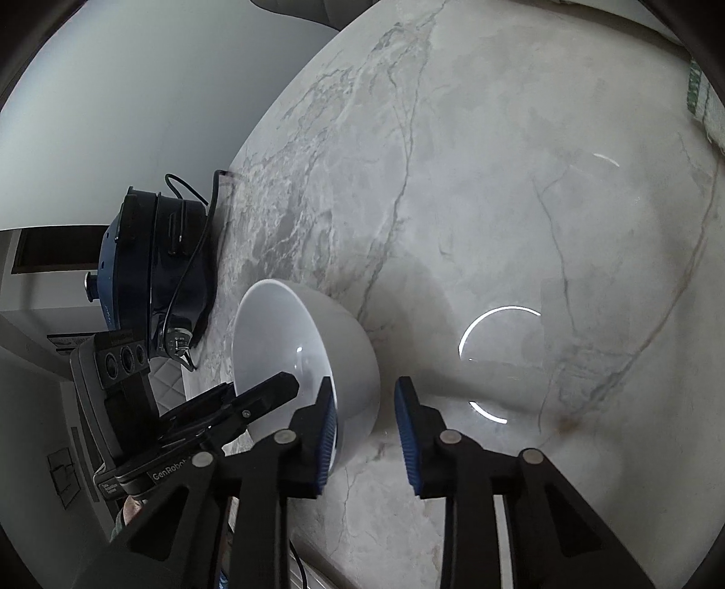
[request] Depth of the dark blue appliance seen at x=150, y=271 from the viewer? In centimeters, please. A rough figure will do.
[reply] Roughly 28 cm
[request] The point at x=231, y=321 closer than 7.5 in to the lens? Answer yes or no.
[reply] No
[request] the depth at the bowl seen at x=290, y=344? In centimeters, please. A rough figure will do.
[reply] Roughly 18 cm
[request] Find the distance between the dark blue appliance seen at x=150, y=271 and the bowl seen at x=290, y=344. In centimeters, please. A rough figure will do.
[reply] Roughly 27 cm
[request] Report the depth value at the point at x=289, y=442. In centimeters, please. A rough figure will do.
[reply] Roughly 8 cm
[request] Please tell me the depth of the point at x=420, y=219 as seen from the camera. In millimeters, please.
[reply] Roughly 125 mm
